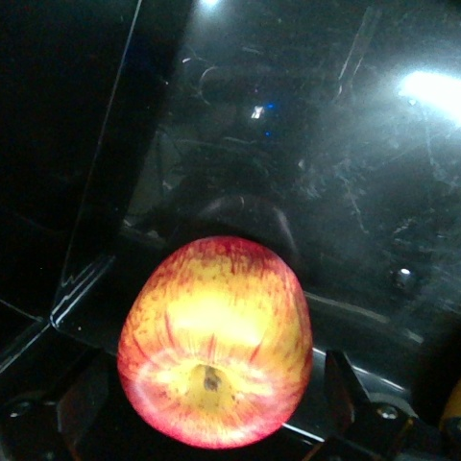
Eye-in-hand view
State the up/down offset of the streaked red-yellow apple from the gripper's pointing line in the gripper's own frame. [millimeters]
35 mm up
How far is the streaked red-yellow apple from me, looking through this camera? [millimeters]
111 mm
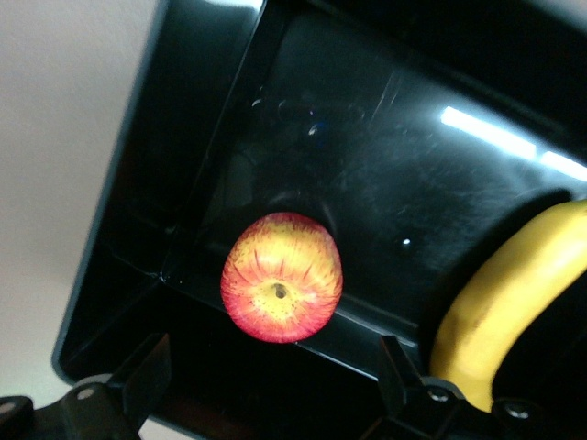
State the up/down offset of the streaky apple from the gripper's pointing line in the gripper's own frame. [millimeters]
33 mm up
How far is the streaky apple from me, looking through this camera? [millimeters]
187 mm
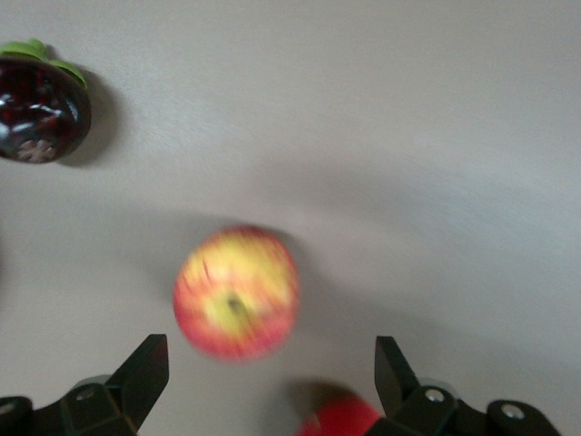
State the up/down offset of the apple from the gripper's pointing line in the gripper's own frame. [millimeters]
25 mm up
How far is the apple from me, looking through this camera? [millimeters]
178 mm
